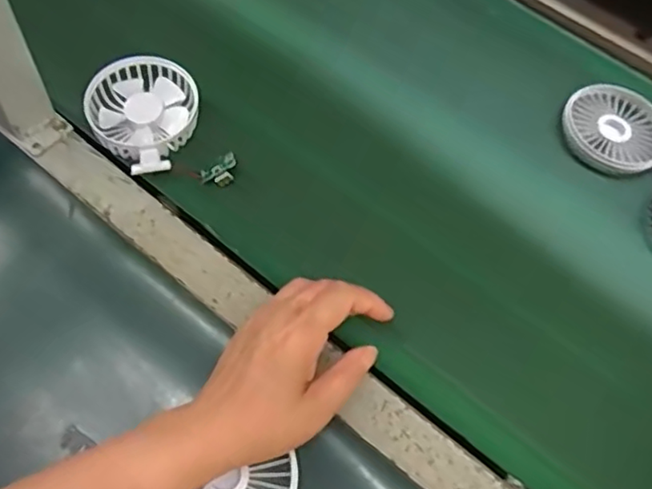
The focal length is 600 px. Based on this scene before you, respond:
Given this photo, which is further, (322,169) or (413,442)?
(322,169)

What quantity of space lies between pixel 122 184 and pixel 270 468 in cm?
23.6

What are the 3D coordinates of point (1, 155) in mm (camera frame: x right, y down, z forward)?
(-260, -71, 456)

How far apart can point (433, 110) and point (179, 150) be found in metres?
0.255

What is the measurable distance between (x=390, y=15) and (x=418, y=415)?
14.13 inches

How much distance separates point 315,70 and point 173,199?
0.569 feet

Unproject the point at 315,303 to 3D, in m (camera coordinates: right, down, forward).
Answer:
(-0.008, 0.036, 0.376)

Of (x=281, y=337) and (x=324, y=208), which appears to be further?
(x=324, y=208)

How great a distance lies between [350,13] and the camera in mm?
551

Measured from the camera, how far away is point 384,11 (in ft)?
1.841

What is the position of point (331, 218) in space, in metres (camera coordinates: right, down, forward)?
(0.004, -0.027, 0.608)

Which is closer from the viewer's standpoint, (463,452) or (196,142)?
(463,452)

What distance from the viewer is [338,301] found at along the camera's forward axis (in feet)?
1.234

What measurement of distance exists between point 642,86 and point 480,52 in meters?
0.146

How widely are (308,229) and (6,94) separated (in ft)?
0.983

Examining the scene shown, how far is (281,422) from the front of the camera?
1.152 ft

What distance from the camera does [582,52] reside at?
0.585 meters

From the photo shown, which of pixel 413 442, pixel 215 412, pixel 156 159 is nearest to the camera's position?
pixel 215 412

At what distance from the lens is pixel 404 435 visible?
0.408 meters

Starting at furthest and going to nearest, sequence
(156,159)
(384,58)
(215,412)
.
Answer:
(384,58)
(156,159)
(215,412)

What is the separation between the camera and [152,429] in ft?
1.154

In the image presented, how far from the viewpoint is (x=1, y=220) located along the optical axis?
0.461 metres

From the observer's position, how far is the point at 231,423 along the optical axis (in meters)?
0.343
